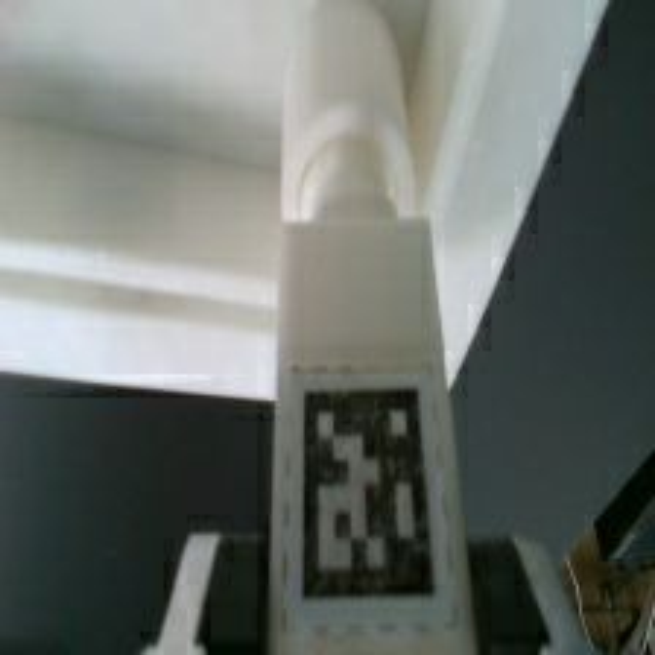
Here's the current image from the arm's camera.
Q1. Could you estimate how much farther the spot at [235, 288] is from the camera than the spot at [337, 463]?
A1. 54 millimeters

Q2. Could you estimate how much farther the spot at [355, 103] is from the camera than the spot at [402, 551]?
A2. 26 millimeters

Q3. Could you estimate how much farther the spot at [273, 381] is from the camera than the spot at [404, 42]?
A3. 20 millimeters

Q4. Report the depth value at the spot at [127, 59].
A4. 123 millimeters

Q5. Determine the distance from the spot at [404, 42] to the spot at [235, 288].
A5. 59 millimeters

